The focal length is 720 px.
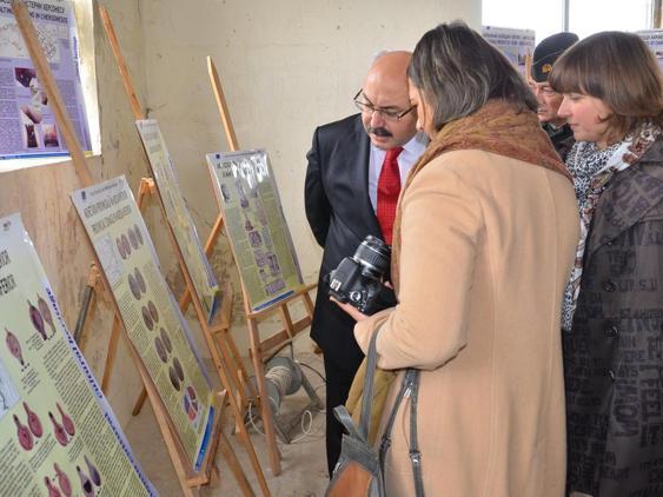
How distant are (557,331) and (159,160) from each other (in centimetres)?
157

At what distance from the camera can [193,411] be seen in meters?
1.80

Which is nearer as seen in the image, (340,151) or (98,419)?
(98,419)

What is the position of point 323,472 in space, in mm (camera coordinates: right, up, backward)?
(-34, -926, -2969)

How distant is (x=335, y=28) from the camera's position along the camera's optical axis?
166 inches

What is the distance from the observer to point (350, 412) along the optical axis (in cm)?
155

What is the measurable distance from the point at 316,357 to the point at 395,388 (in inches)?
122

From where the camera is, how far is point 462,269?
3.81ft

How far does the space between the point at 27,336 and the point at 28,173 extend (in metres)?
1.33

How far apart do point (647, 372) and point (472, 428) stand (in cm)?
67

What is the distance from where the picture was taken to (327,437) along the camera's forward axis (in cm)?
253

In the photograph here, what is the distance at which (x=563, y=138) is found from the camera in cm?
230

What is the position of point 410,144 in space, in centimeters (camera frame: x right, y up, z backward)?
(23, 31, -212)

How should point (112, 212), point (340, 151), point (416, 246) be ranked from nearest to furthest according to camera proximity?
1. point (416, 246)
2. point (112, 212)
3. point (340, 151)

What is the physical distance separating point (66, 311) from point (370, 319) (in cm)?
164

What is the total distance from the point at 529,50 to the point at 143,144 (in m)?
3.12

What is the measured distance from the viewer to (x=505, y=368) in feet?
4.24

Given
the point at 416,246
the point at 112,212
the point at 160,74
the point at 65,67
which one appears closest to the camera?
the point at 416,246

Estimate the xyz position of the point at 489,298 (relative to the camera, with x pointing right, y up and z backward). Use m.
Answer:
(0.27, -0.09, -1.25)

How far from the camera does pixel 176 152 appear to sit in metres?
4.16

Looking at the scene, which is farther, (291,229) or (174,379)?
(291,229)

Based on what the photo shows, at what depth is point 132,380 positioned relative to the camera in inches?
140

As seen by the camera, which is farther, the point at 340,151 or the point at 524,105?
the point at 340,151
